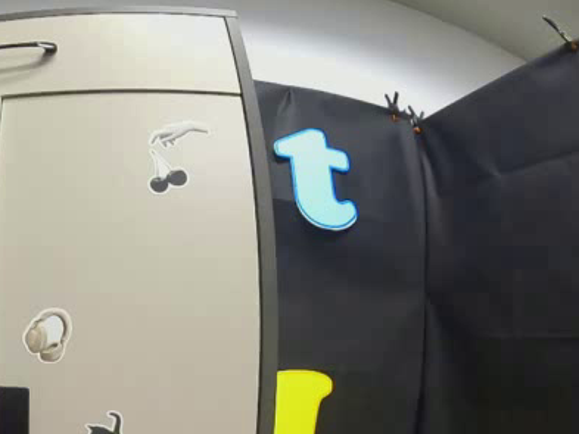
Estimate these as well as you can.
If I drew a straight line from point (143, 178) to point (310, 49), how long would it be (m)? 1.244
I'd like the distance from the camera to point (273, 141). [m] 1.185
What is the Euclidean distance between point (102, 372) and point (273, 141) (m)? 0.903
What is the distance between the camera and point (268, 258) (m)? 0.464
What's the depth to point (310, 49) (m)? 1.515
